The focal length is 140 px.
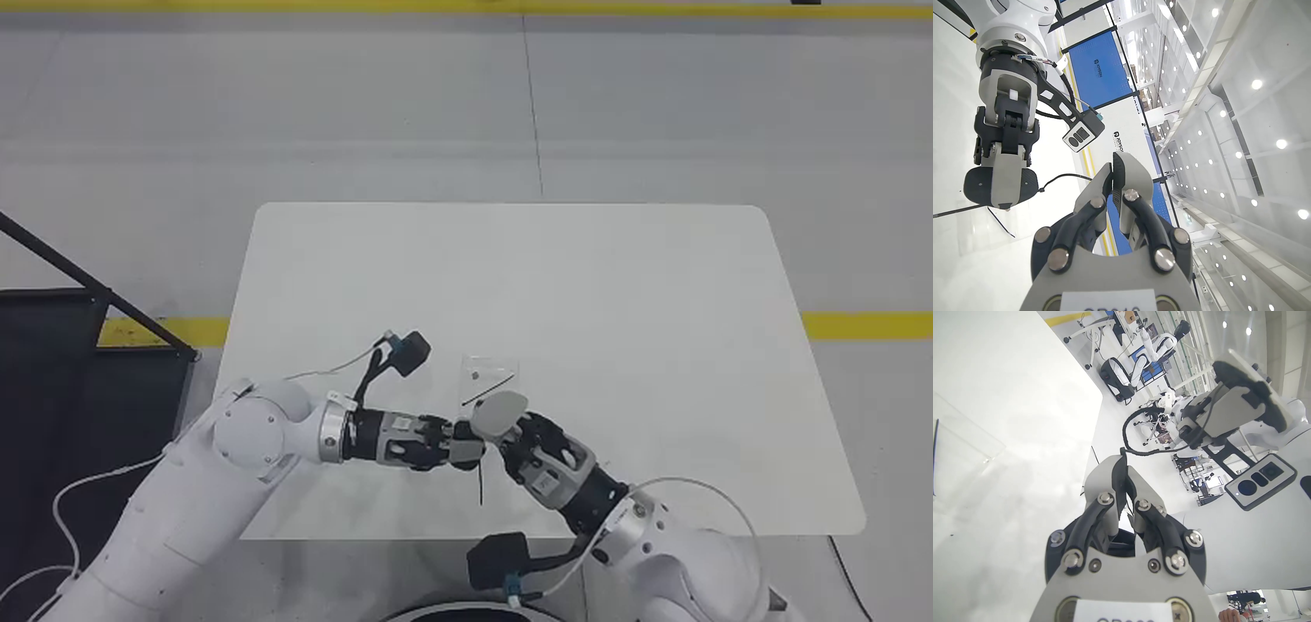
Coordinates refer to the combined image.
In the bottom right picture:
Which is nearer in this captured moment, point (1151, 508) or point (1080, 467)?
point (1151, 508)

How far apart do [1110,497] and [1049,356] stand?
19.92 inches

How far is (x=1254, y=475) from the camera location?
0.497ft

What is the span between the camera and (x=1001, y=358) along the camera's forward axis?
25.9 centimetres

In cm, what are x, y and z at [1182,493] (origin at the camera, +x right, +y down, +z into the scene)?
(172.6, 82.2, 423.5)

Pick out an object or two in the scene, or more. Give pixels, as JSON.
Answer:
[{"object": "strap", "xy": [1125, 436]}]

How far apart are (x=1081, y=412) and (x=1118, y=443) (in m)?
1.748

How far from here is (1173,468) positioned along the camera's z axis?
15.186ft

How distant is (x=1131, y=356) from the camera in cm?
438.5

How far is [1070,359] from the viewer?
0.494 m

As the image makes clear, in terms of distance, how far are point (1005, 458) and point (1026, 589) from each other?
7.37 inches

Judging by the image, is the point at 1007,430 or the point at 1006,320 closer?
the point at 1007,430

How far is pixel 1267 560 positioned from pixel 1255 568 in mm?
32

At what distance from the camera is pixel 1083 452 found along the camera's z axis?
377mm

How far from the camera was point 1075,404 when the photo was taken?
0.425m

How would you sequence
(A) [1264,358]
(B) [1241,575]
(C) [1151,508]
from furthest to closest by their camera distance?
(A) [1264,358], (B) [1241,575], (C) [1151,508]

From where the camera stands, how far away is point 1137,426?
3178 mm

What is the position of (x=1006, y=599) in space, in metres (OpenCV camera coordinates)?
(-0.144, 0.161, 0.152)
